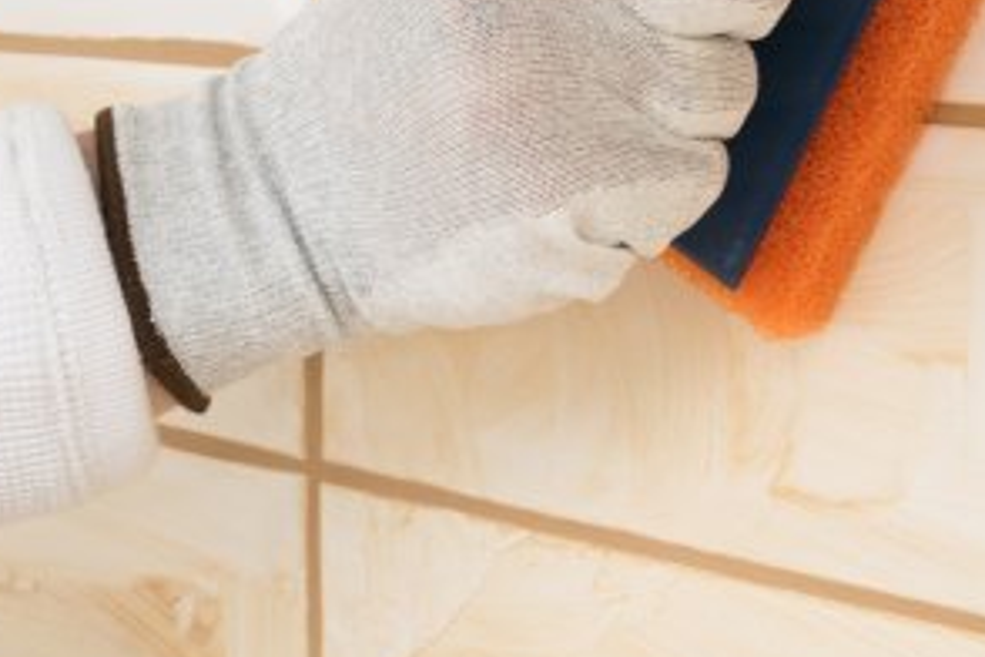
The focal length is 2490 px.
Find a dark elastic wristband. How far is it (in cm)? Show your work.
Location: (135, 276)
Edge pixels: (98, 115), (179, 403)
Size in the image = sqrt((179 - 98)^2 + (403 - 115)^2) = 299 px
Physical size ≈ 6.6 cm
Depth = focal length * physical size / size in the image = 2490 * 6.6 / 299 = 55.0 cm
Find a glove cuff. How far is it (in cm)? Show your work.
Location: (212, 239)
Edge pixels: (165, 102), (252, 370)
Size in the image = sqrt((252 - 165)^2 + (370 - 102)^2) = 282 px
Physical size ≈ 6.2 cm
Depth = focal length * physical size / size in the image = 2490 * 6.2 / 282 = 54.7 cm
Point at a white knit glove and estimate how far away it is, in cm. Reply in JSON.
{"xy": [494, 72], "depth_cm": 49.9}
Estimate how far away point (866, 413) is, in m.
0.560
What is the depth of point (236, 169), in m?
0.553
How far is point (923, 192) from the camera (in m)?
0.549
